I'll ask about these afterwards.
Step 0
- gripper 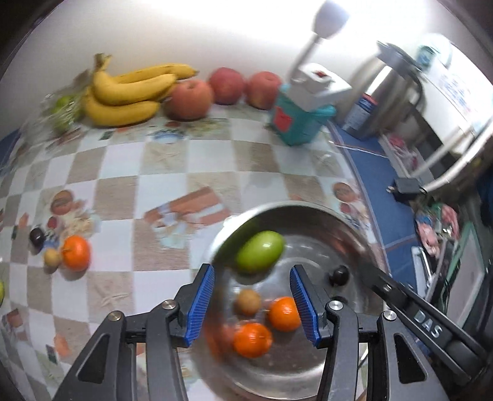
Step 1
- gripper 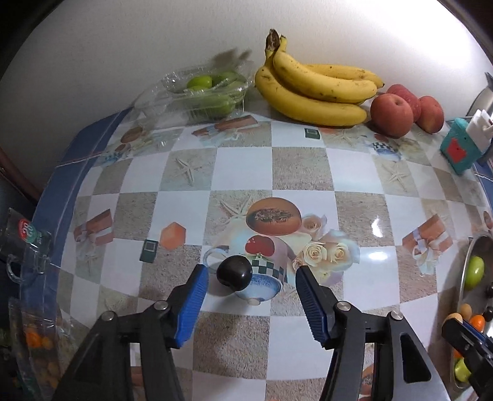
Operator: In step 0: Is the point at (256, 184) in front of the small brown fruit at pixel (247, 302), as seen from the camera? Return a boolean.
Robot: false
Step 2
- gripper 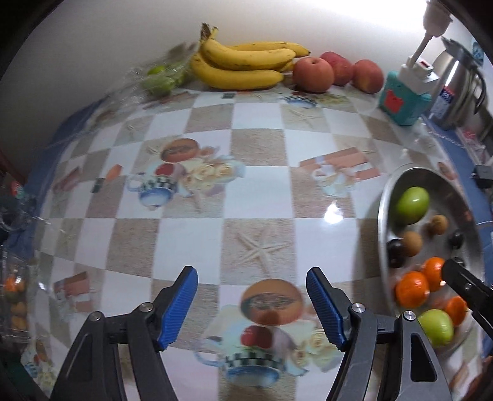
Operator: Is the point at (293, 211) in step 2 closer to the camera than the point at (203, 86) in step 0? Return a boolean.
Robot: true
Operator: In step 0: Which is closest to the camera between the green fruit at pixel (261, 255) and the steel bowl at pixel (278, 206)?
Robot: the green fruit
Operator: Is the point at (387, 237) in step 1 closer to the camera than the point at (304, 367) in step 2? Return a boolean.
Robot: false
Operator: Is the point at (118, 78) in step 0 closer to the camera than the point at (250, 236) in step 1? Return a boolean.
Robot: false
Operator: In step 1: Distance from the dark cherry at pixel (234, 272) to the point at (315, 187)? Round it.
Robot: 12 cm
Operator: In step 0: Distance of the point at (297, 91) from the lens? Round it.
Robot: 22 cm
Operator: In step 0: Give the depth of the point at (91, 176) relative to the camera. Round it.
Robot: 21 cm
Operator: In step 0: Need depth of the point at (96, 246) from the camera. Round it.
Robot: 17 cm
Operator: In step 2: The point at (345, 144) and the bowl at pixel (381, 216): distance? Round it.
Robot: 12 cm
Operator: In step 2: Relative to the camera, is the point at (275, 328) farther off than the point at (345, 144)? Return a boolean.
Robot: false
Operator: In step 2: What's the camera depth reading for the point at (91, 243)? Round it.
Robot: 17 cm
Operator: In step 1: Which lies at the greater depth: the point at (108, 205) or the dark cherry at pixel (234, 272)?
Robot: the point at (108, 205)
